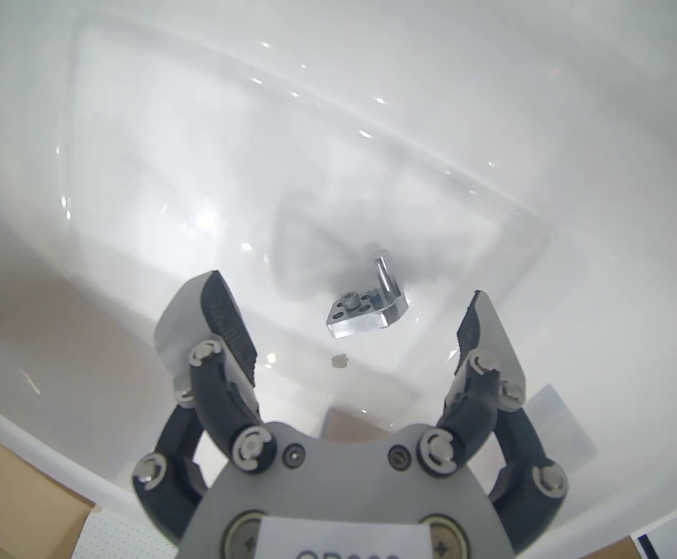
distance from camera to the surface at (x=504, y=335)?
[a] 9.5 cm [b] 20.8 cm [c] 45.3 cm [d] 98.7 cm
[a] 9.5 cm
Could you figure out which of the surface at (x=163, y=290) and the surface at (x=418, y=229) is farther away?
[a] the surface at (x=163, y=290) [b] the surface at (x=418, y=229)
[a] the surface at (x=163, y=290)
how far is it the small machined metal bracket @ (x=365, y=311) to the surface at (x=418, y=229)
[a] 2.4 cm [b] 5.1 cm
[b] 5.1 cm
